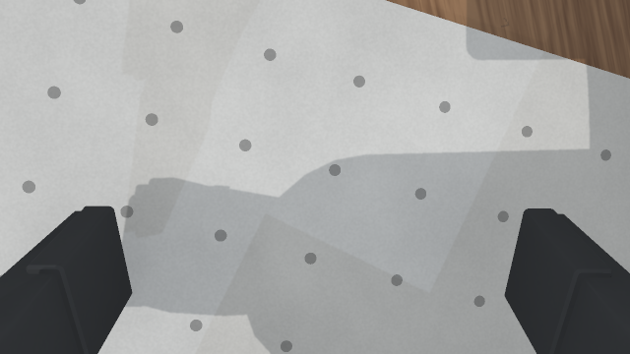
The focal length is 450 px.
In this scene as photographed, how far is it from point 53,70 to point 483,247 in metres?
0.119

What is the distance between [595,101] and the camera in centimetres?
12.3

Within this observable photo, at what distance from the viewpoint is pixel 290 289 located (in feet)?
0.383

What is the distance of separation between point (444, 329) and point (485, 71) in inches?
2.78

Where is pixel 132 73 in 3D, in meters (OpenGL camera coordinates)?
(-0.045, 0.026, -0.111)

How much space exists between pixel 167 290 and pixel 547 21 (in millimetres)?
124

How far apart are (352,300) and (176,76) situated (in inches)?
2.89

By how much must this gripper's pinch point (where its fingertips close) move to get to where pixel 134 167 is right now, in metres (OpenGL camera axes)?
(-0.046, 0.019, -0.012)

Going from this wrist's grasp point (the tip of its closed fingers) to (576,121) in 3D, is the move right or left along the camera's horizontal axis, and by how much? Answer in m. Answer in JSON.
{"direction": "right", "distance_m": 0.071}

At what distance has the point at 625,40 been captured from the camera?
0.410 ft

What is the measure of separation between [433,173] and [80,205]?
91 mm

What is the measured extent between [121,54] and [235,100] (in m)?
0.030

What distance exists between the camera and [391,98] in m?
0.118

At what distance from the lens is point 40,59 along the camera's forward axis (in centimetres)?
10.9

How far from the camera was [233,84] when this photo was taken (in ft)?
0.372

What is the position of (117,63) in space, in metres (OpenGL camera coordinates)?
(-0.049, 0.028, -0.111)

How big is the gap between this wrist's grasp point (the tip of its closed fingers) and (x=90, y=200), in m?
0.059

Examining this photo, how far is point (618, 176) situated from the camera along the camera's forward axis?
0.124 m

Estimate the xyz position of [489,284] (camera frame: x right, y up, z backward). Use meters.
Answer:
(0.048, -0.029, -0.122)

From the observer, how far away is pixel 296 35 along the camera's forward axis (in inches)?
4.51

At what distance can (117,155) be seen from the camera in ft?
0.366
